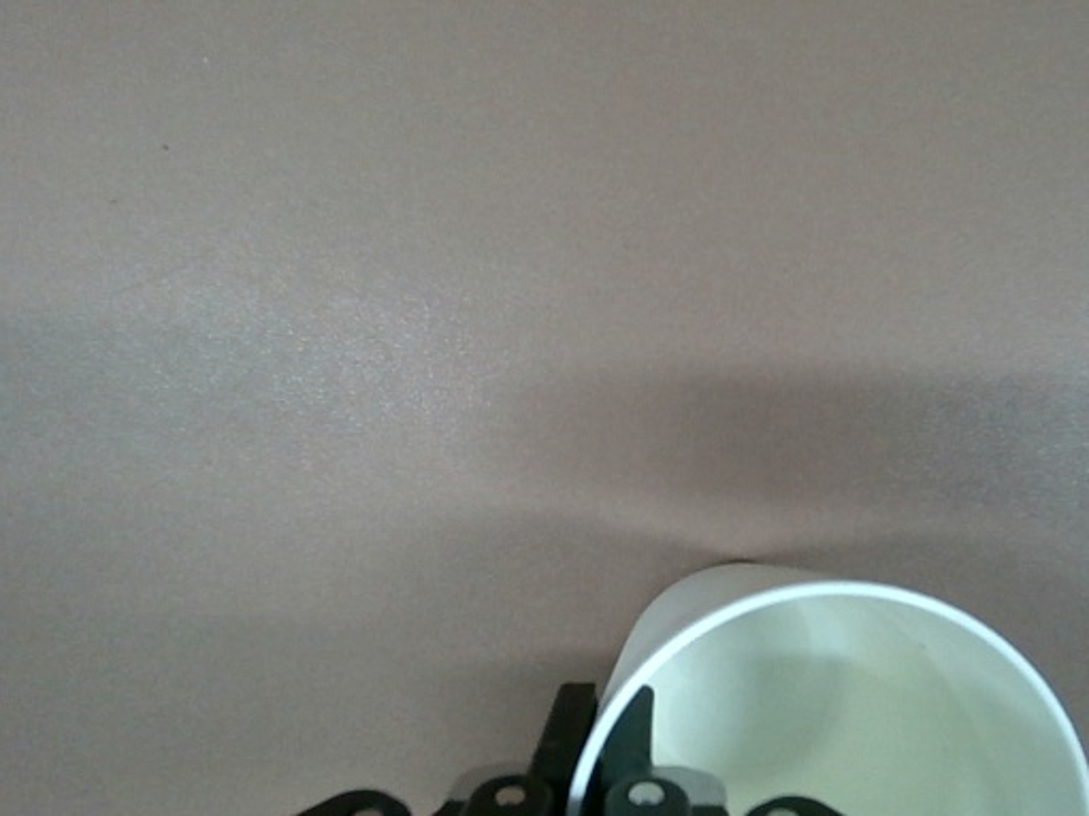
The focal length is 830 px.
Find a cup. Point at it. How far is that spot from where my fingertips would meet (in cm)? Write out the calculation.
Where the fingertips would meet: at (600, 762), depth ≈ 16.4 cm
Cup: at (866, 697), depth ≈ 19.2 cm
Ahead = object depth - fingertip depth = 19.2 - 16.4 = 2.8 cm
Right of the fingertips ≈ 6.0 cm
Down from the fingertips ≈ -0.5 cm
Total distance = sqrt(ahead^2 + right^2 + down^2) = sqrt(2.8^2 + 6.0^2 + (-0.5)^2) = 6.6 cm
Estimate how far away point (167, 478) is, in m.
0.195
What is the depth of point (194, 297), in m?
0.193
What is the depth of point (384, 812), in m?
0.114
